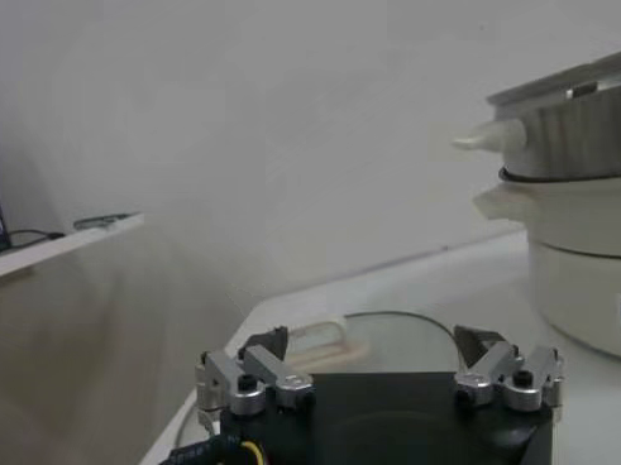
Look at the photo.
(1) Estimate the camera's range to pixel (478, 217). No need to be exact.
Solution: Approximately 68 centimetres
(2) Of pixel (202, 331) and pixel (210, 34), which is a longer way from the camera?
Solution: Pixel (202, 331)
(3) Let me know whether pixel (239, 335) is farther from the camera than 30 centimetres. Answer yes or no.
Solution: Yes
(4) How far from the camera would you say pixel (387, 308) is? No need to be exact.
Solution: Approximately 54 centimetres
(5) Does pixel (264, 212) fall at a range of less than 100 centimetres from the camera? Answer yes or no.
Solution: Yes
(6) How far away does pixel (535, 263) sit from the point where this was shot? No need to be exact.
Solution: Approximately 34 centimetres
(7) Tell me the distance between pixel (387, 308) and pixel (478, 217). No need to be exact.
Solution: Approximately 26 centimetres
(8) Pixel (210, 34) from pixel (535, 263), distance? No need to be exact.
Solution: Approximately 60 centimetres
